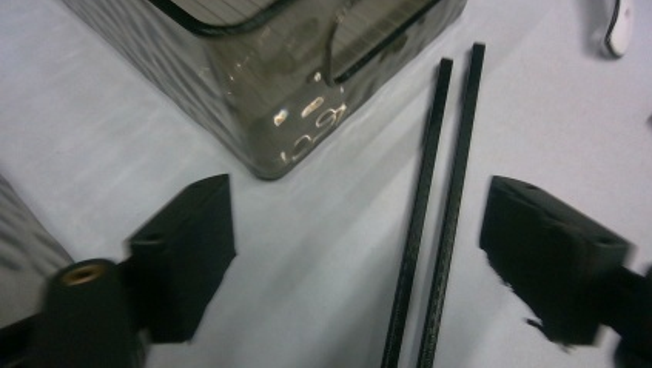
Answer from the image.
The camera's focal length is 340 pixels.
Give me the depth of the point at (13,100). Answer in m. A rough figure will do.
Approx. 0.16 m.

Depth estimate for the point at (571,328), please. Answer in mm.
Approx. 65 mm.

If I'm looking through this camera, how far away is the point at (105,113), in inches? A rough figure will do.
Approx. 6 in.

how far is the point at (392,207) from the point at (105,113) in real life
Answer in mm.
Approx. 139 mm.

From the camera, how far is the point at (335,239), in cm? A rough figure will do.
Approx. 13 cm.

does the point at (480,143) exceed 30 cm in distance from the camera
No.

